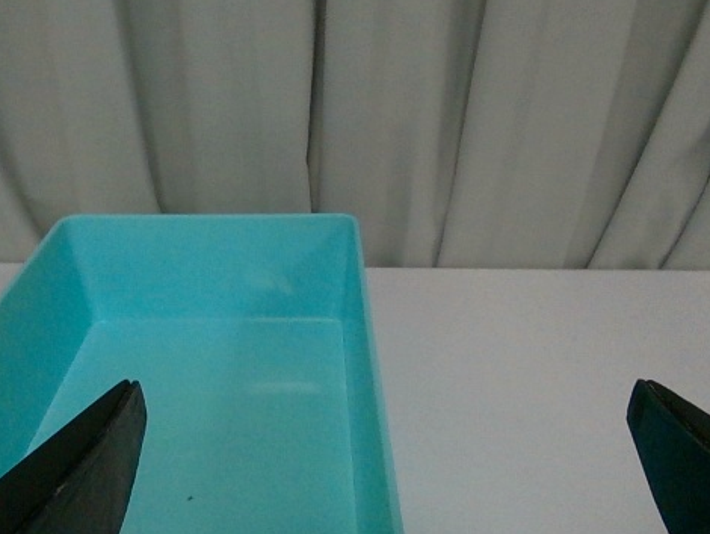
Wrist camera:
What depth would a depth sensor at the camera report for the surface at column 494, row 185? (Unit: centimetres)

50.5

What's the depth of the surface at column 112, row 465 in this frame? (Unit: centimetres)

8.5

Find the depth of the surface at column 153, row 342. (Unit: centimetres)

49.4

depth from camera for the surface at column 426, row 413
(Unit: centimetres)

44.8

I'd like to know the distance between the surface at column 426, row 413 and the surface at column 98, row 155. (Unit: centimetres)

32.6

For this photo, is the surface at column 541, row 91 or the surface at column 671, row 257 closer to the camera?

surface at column 541, row 91

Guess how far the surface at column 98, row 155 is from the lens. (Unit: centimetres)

47.2

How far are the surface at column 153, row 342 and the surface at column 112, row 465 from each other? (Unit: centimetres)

43.1

